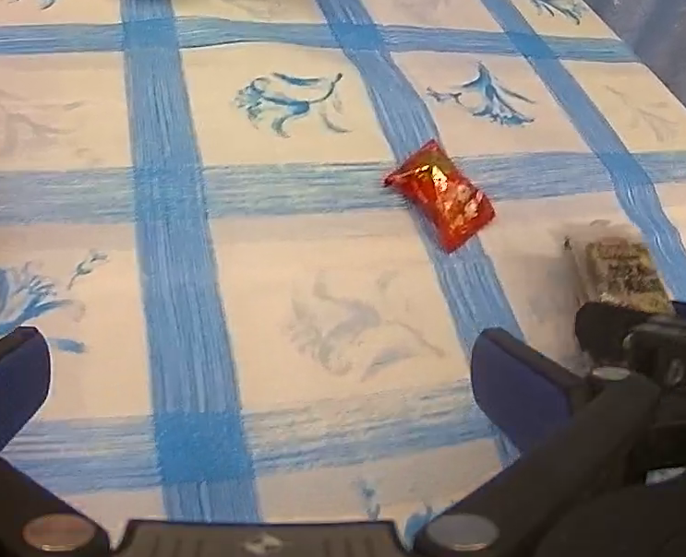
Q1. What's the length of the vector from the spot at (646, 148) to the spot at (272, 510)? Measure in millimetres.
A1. Approx. 295 mm.

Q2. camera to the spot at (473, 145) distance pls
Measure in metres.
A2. Approx. 0.335 m.

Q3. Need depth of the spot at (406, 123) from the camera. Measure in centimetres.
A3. Approx. 33.1 cm.

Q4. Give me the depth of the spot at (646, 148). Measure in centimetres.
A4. Approx. 37.2 cm.

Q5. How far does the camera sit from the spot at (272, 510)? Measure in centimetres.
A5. Approx. 21.0 cm.

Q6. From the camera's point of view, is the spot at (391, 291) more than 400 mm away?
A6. No.

